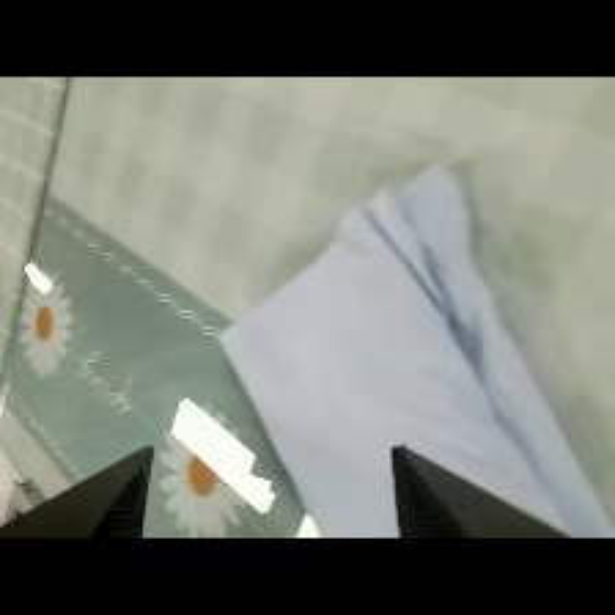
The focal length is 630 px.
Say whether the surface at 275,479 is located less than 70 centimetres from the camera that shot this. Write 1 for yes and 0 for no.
1
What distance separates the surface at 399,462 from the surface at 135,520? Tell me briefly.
It's about 8 centimetres.
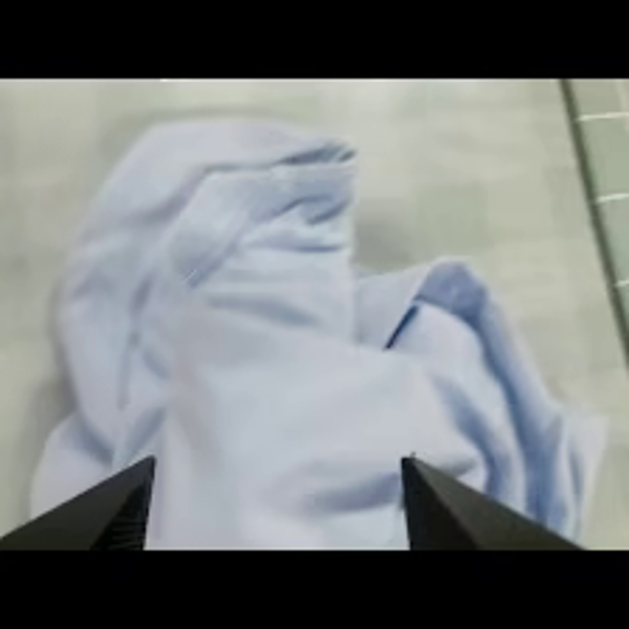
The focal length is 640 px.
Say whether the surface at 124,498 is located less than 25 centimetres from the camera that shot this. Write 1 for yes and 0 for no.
1
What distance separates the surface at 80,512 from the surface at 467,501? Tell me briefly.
It's about 9 centimetres.
